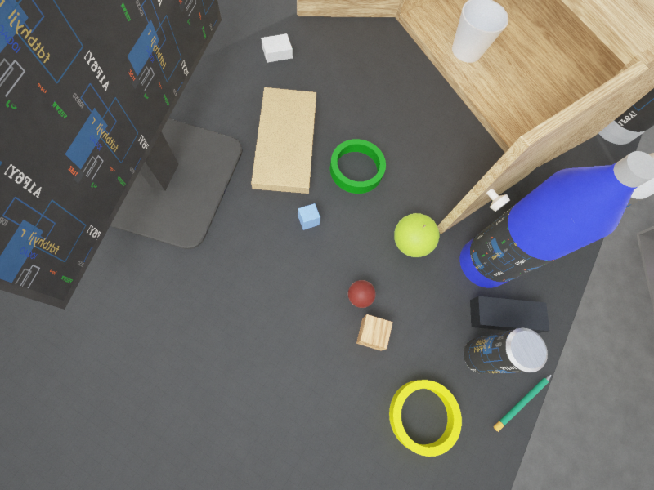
[INFO] estimated depth of the spot at (x=593, y=446): 1434 mm.
[INFO] 3D dist the block at (x=277, y=47) to the box at (x=284, y=141): 214 mm.
[INFO] viewer distance to the spot at (x=481, y=120): 738 mm.
[INFO] range to the block at (x=277, y=47): 736 mm.
[INFO] 3D distance between the spot at (x=593, y=446) and the bottle at (x=555, y=220): 1496 mm.
[INFO] the bottle at (x=555, y=220) distance to camera: 415 mm.
